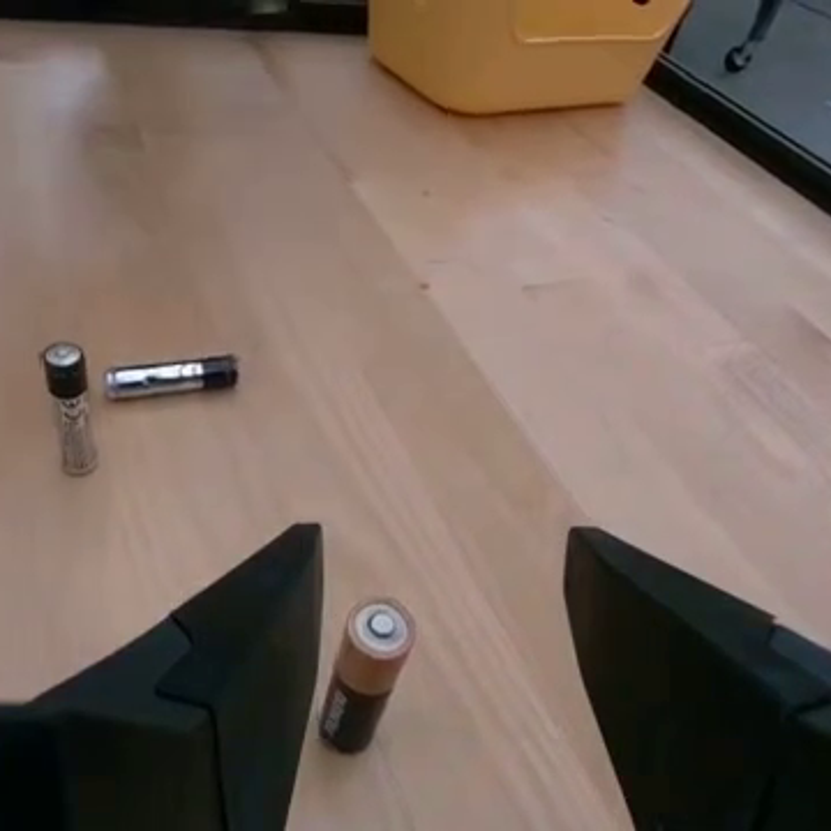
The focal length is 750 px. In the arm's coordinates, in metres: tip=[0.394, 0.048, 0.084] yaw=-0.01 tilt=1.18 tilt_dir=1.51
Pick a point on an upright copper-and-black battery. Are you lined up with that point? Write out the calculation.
Upright copper-and-black battery: at (363, 670)
Spot straight below the gripper: (378, 794)
Error right in the picture ≈ -0.007 m
Error up in the picture ≈ 0.009 m
Picture right, in the arm's axes = (cos(yaw), sin(yaw)) = (cos(-0.01), sin(-0.01)) = (1.000, -0.010)
Picture up, in the arm's axes = (-sin(yaw), cos(yaw)) = (0.010, 1.000)
Move = error right · picture right + error up · picture up = -0.007 · (1.000, -0.010) + 0.009 · (0.010, 1.000) = (-0.007, 0.009) m
Target = tip + move = (0.394, 0.048) + (-0.007, 0.009) = (0.387, 0.057) m
Length of the move = √((-0.007)² + 0.009²) = 0.011 m
Lined up (within 0.02 m)? 0.011 < 0.02, so yes
